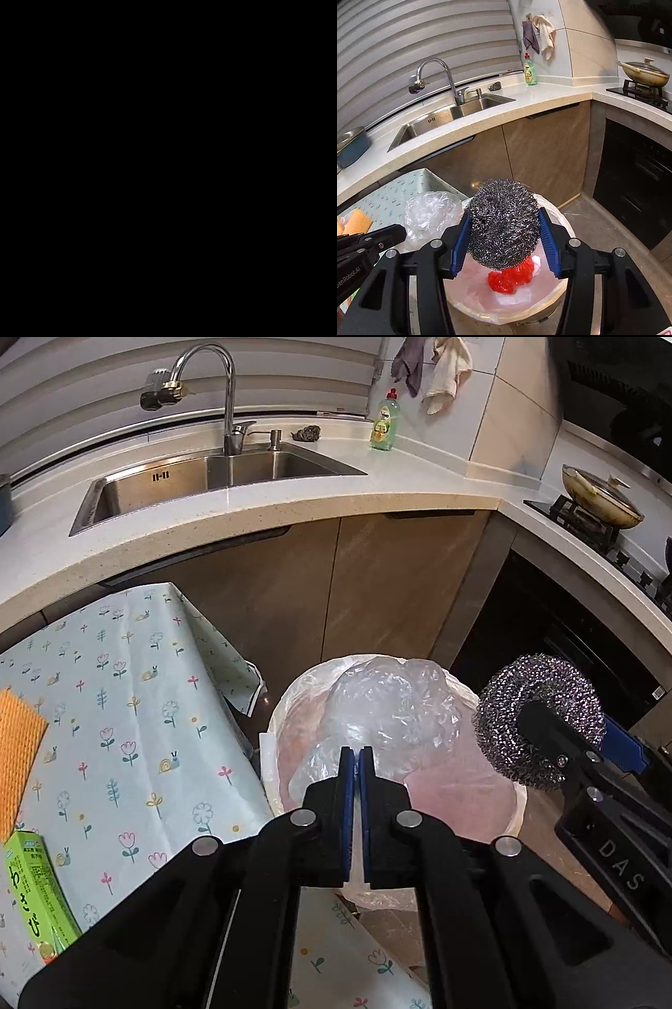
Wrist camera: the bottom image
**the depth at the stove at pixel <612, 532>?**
approximately 67.4 centimetres

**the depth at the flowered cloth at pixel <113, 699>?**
approximately 24.9 centimetres

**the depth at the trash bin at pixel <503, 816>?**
approximately 25.8 centimetres

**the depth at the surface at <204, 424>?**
approximately 64.5 centimetres

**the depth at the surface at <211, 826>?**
approximately 19.6 centimetres

